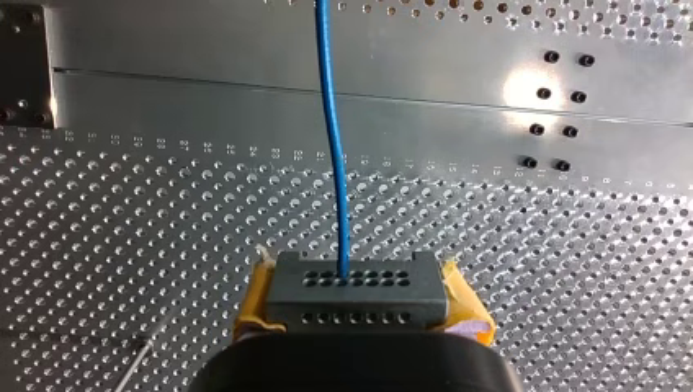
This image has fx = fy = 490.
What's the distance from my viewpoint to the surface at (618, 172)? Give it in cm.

44.5 centimeters

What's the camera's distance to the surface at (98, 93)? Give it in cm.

42.0 centimeters

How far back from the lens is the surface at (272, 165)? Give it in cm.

44.0 centimeters

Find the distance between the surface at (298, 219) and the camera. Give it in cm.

45.6 centimeters

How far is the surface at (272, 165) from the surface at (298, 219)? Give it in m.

0.056 meters

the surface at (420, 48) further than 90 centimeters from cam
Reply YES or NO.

NO

